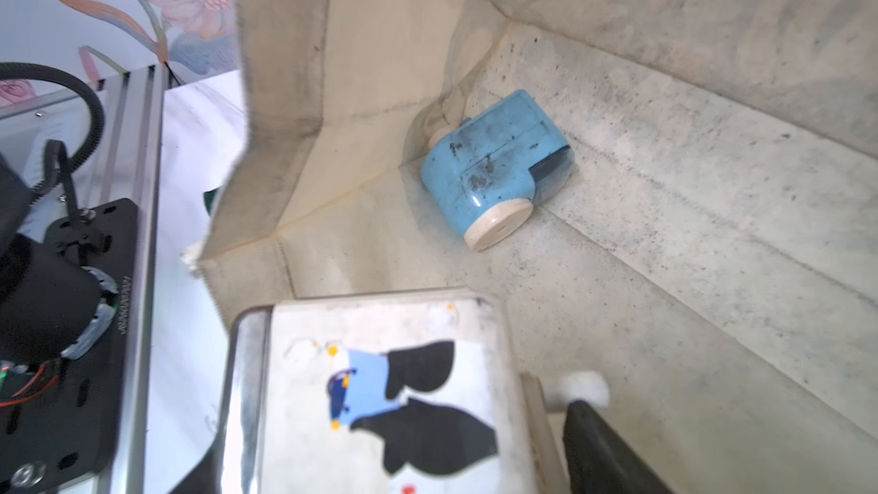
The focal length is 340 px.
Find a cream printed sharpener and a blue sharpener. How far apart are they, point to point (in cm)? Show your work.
Cream printed sharpener: pixel (373, 379), depth ≈ 6.9 cm
Blue sharpener: pixel (494, 166), depth ≈ 21.2 cm
Difference in the image plane ≈ 9.0 cm
Depth difference = 21.2 - 6.9 = 14.3 cm
Straight-line distance = sqrt(difference in the image plane^2 + depth difference^2) = sqrt(9.0^2 + 14.3^2) = 16.9 cm
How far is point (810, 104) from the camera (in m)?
0.17
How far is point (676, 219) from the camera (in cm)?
21.5
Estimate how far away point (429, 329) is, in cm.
7.3
